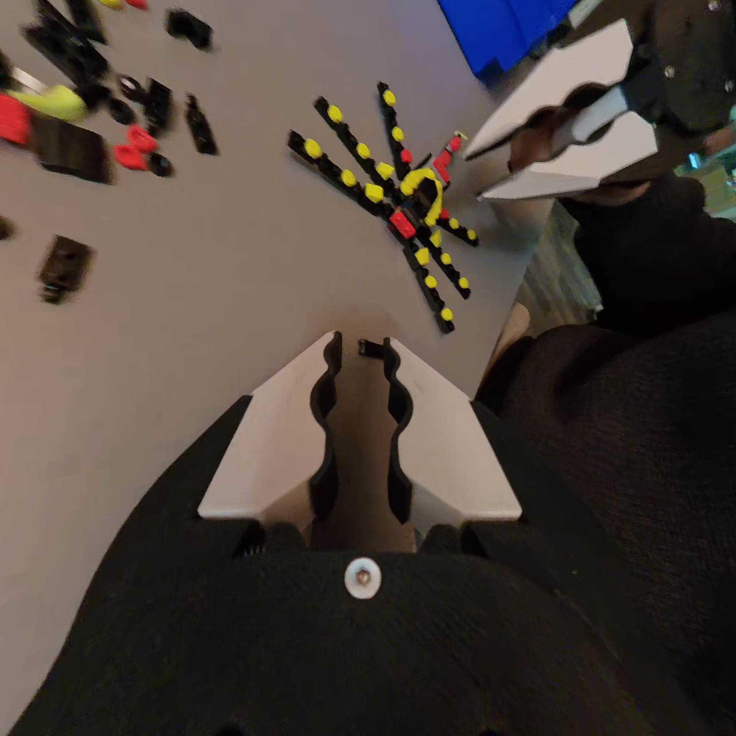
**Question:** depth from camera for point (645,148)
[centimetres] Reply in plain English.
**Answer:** Roughly 17.0 centimetres.

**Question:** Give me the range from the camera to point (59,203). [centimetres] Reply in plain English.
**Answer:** 10.2 centimetres, roughly.

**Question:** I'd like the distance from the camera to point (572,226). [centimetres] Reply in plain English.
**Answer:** Roughly 307.1 centimetres from the viewpoint.

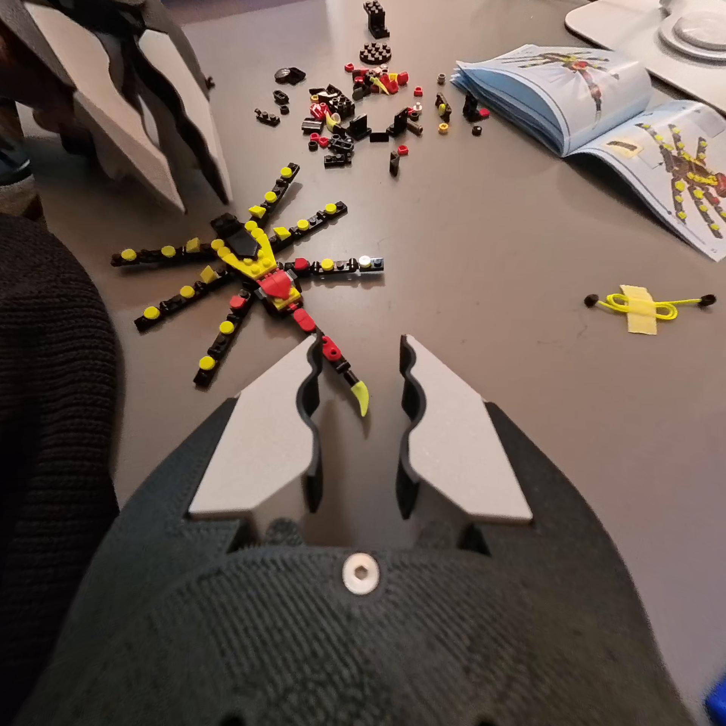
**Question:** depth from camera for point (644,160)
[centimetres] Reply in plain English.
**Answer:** Roughly 21.9 centimetres.

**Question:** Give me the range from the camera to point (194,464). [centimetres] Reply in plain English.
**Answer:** 7.2 centimetres, roughly.

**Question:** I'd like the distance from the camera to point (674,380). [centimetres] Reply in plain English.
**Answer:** Roughly 17.1 centimetres from the viewpoint.

